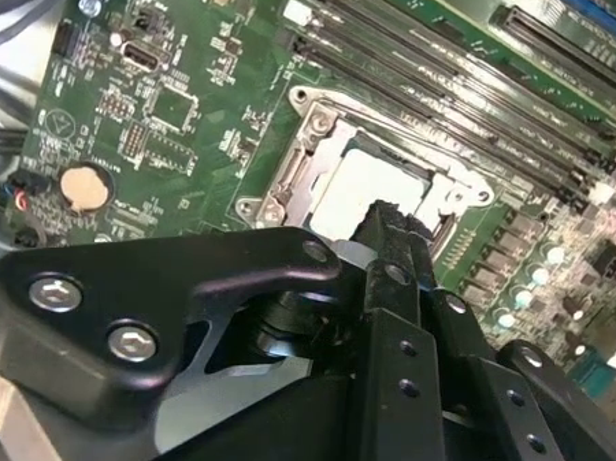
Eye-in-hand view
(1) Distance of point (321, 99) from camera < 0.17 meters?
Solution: no
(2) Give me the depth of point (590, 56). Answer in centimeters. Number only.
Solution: 21.5
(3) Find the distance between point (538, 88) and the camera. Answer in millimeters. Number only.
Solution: 214
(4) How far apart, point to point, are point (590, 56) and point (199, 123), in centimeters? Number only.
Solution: 16.4
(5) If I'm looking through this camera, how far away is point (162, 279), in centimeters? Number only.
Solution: 8.3
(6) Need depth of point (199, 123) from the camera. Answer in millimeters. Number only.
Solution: 240
